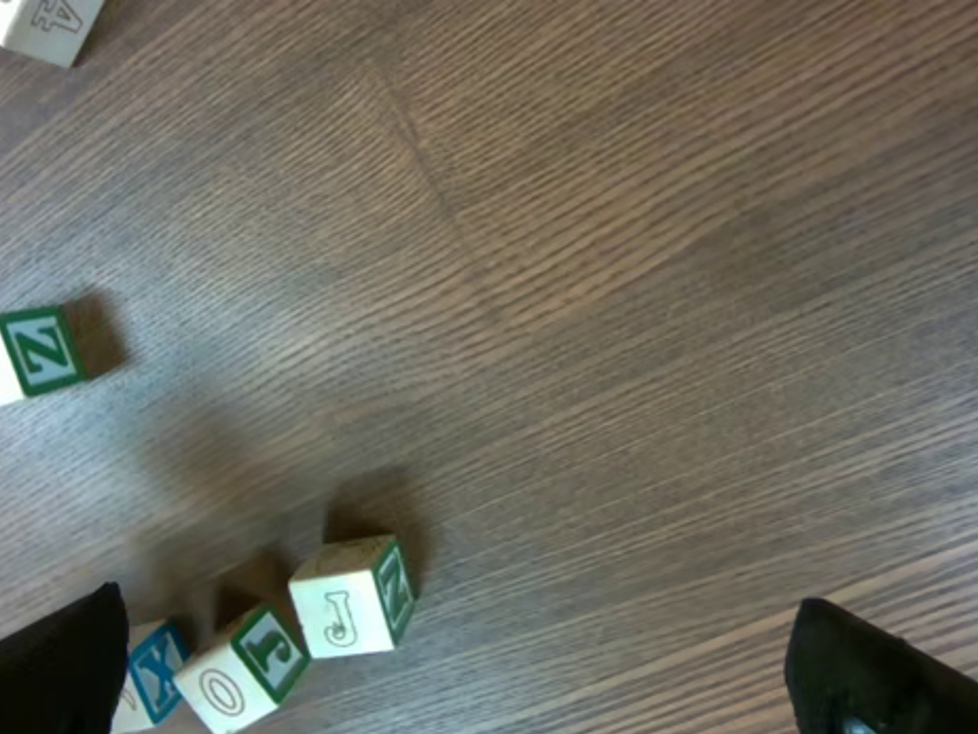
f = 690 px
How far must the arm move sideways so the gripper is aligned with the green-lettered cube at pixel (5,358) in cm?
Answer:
From here, 15.1 centimetres to the left.
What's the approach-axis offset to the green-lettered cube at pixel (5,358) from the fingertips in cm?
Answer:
13.6 centimetres ahead.
